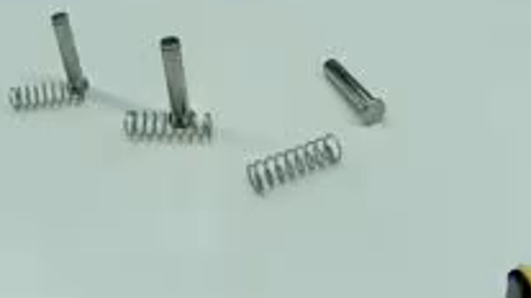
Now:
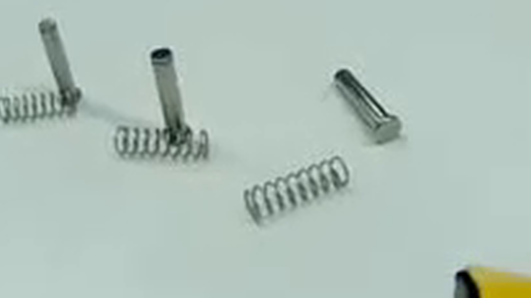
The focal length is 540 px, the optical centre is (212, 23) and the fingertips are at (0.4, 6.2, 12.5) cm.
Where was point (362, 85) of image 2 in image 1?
[349, 73]
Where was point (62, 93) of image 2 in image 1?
[72, 82]
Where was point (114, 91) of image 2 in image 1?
[120, 79]
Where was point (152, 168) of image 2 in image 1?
[158, 149]
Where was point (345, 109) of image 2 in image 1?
[333, 93]
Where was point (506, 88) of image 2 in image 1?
[484, 77]
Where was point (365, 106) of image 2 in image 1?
[352, 91]
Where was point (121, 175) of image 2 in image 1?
[129, 157]
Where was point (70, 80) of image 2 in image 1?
[79, 70]
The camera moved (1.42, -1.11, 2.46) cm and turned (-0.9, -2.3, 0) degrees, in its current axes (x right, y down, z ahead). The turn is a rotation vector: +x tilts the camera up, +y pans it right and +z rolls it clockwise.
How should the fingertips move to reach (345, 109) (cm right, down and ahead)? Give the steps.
Match in image 1: (333, 93)
Lens distortion: small
Without the rotation = (333, 93) rotated by (0.9, 2.3, 0) degrees = (356, 85)
Parallax in y = 85 - 109 = -24 px
Pixels from centre = 85 - 23 = 62 px
Depth = (focal length × move down - pixels from centre × move ahead) / parallax = (540 × (-1.11) - 62 × 2.46) / (-24) = (-599.4 - 152.52) / (-24) = -751.92 / (-24) = 31.3 cm
Right of the camera ≈ 7.9 cm
Down from the camera ≈ 5.1 cm
Offset = (right, down, depth) - fingertips = (7.9, 5.1, 31.3) - (0.4, 6.2, 12.5) = (7.5, -1.1, 18.8) cm
Between the fingers? no
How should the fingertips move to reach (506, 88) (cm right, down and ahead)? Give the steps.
Match in image 1: (484, 77)
Lens distortion: too large to triangulate
Depth by eye ≈ 30.5 cm
Right of the camera ≈ 18.7 cm
Down from the camera ≈ 4.1 cm
Offset = (right, down, depth) - fingertips = (18.7, 4.1, 30.5) - (0.4, 6.2, 12.5) = (18.3, -2.1, 18.0) cm
Between the fingers? no
